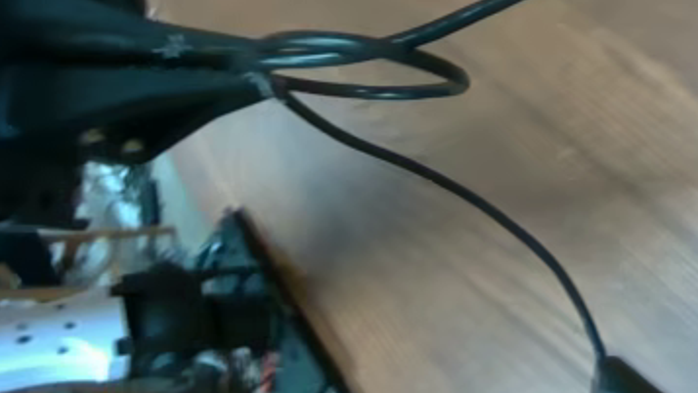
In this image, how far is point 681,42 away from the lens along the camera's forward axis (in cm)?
38.5

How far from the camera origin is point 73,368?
0.510 metres

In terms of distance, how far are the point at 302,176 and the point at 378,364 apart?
213 mm

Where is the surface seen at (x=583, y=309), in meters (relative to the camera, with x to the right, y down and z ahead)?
(0.159, 0.077, 0.419)

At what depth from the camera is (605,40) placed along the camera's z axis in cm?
42.6

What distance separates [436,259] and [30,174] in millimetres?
360

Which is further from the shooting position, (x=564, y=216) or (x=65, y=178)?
(x=564, y=216)

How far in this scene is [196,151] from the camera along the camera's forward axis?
0.847 metres

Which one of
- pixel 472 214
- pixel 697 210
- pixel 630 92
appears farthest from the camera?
pixel 472 214

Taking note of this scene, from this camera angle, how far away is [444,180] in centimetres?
51.7

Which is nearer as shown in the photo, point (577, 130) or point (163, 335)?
point (577, 130)

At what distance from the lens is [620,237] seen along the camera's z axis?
405 mm

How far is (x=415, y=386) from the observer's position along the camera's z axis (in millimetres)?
525

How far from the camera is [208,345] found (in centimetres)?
55.6

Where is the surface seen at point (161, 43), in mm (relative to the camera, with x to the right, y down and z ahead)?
(-57, -47, 201)

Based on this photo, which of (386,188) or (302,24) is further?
(302,24)

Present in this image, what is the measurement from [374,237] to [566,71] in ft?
0.750

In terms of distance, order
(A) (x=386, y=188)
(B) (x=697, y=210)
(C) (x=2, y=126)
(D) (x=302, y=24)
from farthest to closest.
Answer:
(D) (x=302, y=24) > (A) (x=386, y=188) > (B) (x=697, y=210) > (C) (x=2, y=126)

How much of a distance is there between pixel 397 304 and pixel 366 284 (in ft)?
0.140

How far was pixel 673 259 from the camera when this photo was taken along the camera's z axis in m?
0.377

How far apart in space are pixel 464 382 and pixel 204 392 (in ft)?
1.430

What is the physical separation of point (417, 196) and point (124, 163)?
1.103 ft

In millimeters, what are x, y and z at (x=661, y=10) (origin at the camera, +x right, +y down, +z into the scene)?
(211, -125, 397)
